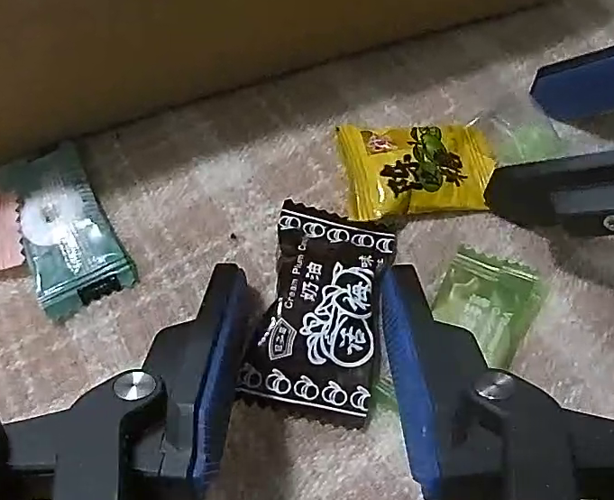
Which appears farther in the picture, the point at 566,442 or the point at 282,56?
the point at 282,56

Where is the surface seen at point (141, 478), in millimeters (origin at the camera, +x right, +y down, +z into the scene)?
(-23, 34, 73)

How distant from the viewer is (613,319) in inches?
5.03

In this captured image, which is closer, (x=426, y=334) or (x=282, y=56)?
(x=426, y=334)

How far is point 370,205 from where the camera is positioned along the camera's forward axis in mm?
134

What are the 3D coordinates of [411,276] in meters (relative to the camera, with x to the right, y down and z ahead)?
(0.023, 0.006, 0.120)

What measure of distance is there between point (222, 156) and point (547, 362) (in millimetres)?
100

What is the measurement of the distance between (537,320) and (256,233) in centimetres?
7.4

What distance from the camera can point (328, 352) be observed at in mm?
118

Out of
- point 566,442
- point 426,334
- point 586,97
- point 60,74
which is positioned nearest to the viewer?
point 566,442

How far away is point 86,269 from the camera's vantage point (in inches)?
5.03

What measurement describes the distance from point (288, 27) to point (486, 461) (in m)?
0.115

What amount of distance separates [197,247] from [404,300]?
5.5 centimetres

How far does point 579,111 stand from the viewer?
0.149 metres

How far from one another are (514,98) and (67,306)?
0.141 metres

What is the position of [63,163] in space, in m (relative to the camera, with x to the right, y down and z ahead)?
(-0.067, -0.021, 0.141)

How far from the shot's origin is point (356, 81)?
0.528ft

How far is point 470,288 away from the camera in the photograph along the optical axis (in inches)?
5.15

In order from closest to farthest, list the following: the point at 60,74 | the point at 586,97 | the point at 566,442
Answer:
the point at 566,442 < the point at 60,74 < the point at 586,97

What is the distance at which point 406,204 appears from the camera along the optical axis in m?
0.136

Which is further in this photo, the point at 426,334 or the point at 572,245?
the point at 572,245

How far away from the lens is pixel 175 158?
147 mm

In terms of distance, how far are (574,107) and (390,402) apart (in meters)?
0.101
